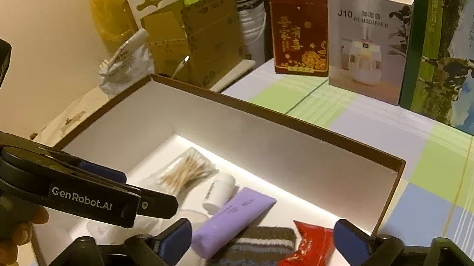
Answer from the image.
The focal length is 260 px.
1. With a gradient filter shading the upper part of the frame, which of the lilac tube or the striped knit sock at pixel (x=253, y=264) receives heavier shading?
the lilac tube
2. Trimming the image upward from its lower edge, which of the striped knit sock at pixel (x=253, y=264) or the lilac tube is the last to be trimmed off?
the lilac tube
